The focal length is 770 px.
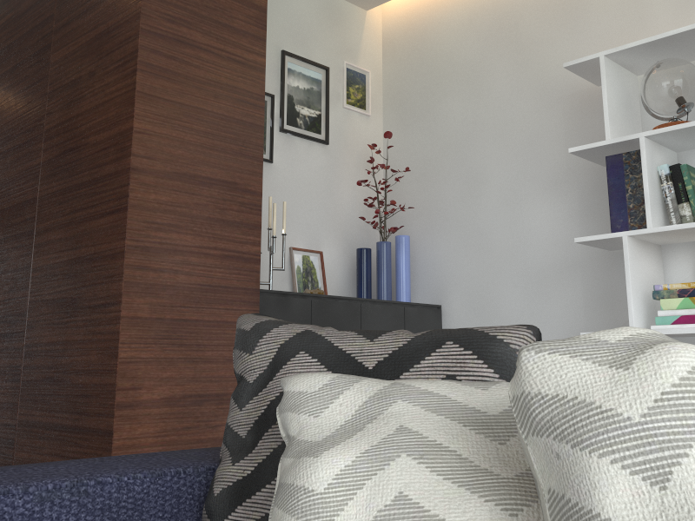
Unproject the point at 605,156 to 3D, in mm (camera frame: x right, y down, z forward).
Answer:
(1033, -415, 3020)

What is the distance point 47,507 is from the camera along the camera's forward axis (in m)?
0.83

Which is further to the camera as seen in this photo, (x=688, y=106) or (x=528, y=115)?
(x=528, y=115)

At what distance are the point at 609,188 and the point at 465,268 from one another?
3.03ft

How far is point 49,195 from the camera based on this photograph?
2968 millimetres

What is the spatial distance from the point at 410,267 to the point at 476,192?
20.9 inches

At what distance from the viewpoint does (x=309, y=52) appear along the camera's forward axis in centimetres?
380

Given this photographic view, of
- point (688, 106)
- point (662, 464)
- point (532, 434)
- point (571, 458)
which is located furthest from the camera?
point (688, 106)

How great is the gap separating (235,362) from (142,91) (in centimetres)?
181

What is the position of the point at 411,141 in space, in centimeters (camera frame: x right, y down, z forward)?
(34, -63, 398)

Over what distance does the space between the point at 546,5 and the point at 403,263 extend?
1401 millimetres

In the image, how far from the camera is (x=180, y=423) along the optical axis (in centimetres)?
260

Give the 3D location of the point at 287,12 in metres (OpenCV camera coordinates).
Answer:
(-0.30, -1.22, 3.71)

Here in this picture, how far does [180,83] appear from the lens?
8.90 ft

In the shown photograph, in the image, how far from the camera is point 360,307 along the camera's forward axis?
10.9ft

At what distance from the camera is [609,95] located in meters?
2.88

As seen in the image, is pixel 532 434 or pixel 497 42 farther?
pixel 497 42

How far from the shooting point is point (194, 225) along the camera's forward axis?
2.70 m

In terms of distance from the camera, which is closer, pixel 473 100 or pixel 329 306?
pixel 329 306

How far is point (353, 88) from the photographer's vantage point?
400 centimetres

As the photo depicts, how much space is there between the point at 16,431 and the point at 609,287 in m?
2.35

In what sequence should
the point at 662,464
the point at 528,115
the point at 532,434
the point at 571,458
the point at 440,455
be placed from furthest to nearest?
the point at 528,115 → the point at 440,455 → the point at 532,434 → the point at 571,458 → the point at 662,464

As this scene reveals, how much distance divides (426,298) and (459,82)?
1.09 metres
